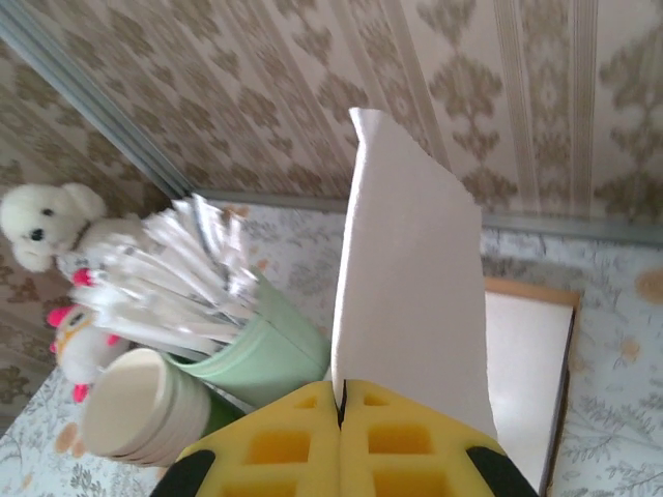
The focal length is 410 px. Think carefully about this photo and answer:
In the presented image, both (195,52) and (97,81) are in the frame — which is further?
(97,81)

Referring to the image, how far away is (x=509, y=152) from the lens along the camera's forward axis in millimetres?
414

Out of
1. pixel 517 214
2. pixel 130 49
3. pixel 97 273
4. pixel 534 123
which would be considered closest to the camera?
pixel 97 273

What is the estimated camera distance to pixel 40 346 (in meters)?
0.708

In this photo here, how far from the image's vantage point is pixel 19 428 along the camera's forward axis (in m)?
0.614

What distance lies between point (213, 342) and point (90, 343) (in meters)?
0.326

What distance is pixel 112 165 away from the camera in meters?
0.762

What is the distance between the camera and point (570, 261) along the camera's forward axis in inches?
15.85

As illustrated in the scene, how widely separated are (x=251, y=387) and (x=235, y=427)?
310mm

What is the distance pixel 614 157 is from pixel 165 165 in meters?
0.752

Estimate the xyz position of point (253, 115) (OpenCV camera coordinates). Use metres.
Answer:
(-0.113, -0.184, 0.561)

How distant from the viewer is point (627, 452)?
11.74 inches

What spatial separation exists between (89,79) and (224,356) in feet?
2.001

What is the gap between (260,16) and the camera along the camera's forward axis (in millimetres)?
414

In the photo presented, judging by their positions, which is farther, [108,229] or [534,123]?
[108,229]

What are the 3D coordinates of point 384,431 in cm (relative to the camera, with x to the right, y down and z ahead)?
(0.9, 3.2, 7.0)

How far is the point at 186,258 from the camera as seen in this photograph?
343 mm

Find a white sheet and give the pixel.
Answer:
(409, 281)
